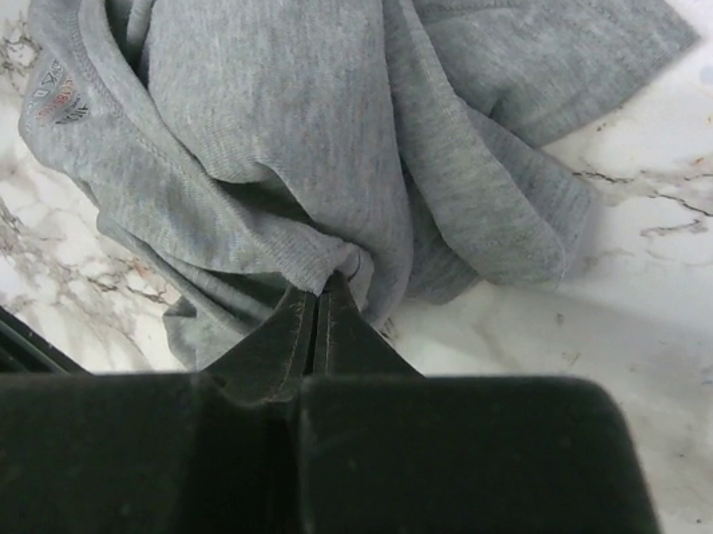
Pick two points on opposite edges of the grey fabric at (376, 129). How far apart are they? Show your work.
Actual size ≈ 18.1 cm
Endpoints: (22, 129), (573, 129)
Size in the image = 573 - 22 = 551 px
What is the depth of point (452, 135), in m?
0.147
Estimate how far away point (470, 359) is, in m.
0.189
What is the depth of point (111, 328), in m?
0.318
